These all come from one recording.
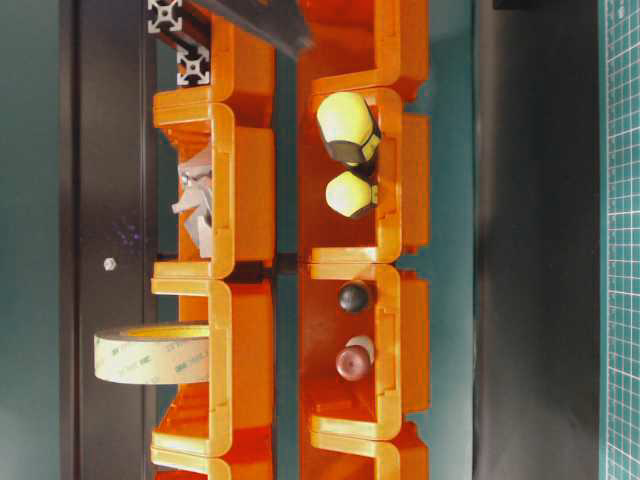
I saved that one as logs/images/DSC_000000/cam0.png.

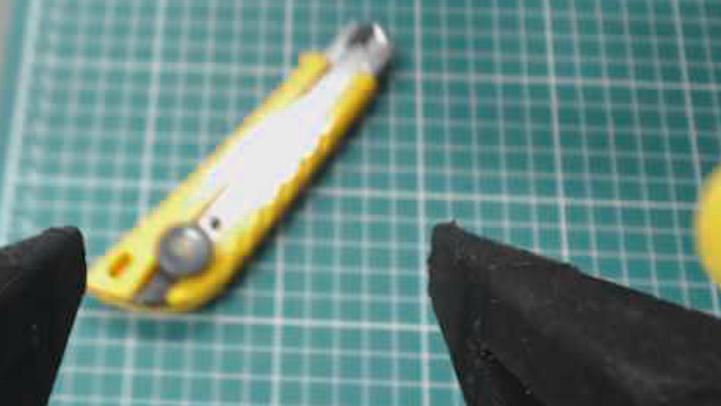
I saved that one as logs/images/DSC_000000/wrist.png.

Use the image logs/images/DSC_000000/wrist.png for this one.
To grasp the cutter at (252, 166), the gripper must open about three centimetres.
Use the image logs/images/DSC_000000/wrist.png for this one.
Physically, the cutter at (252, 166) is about thirteen centimetres in length.
